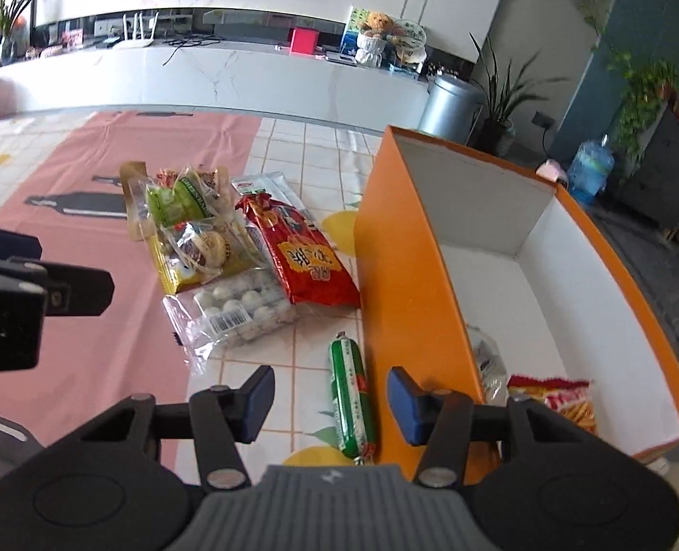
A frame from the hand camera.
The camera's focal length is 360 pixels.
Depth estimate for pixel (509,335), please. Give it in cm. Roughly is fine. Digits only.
32
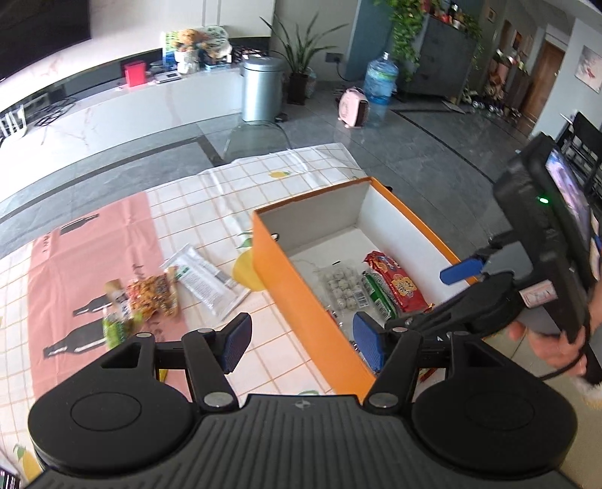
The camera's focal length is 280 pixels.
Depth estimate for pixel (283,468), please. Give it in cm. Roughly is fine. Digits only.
4
